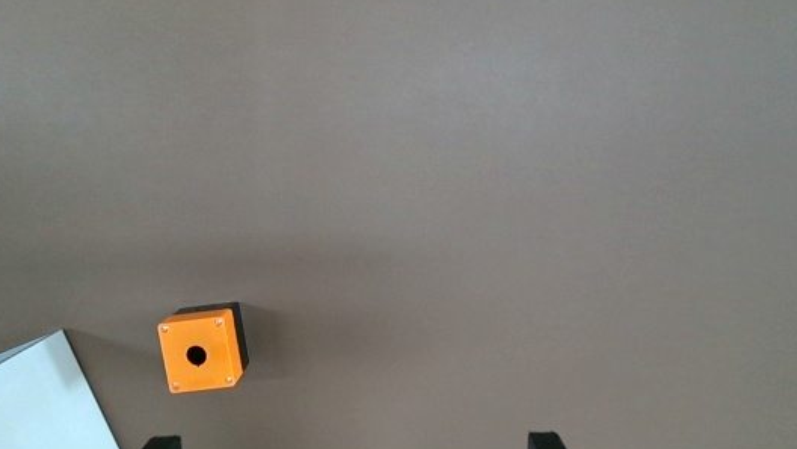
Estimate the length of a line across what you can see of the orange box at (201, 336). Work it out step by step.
Actual span ≈ 8.9 cm
Endpoints: (197, 307), (210, 389)
Span in the image = sqrt((210 - 197)^2 + (389 - 307)^2) = 83 px
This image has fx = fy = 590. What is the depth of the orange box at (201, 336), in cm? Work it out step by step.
Depth = focal length * actual span / span in the image = 590 * 8.9 / 83 = 63.3 cm
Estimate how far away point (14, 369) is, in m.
0.574
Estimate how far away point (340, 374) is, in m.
0.686
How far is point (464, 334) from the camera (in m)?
0.678
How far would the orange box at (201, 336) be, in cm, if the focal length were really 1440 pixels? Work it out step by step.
Depth = focal length * actual span / span in the image = 1440 * 8.9 / 83 = 154.4 cm
